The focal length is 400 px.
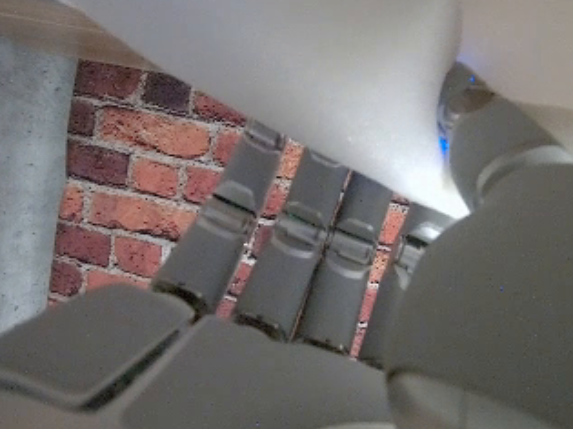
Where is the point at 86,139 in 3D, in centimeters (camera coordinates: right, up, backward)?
(-34.2, 11.9, -80.2)

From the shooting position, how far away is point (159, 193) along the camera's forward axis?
77.9 centimetres

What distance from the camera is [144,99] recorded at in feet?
2.572

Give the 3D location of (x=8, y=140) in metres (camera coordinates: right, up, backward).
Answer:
(-0.472, 0.113, -0.814)

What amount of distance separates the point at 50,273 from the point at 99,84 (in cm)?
36.2

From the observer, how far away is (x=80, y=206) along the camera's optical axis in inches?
31.73

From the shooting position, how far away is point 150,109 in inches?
30.77

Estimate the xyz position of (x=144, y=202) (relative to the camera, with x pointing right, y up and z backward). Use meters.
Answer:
(-0.244, 0.016, -0.784)

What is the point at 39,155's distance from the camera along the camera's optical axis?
0.880 meters

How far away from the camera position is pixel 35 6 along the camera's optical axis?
566 millimetres

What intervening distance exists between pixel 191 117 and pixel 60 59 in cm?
28.1

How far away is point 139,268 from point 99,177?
6.45 inches

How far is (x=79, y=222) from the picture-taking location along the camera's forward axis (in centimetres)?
80.9

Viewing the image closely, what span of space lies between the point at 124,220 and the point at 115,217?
0.017 m

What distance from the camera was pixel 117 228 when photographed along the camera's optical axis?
0.794 metres

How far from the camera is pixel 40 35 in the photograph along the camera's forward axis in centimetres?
70.5

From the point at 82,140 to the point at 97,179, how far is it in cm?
6.6

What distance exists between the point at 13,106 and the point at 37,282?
31.0 centimetres
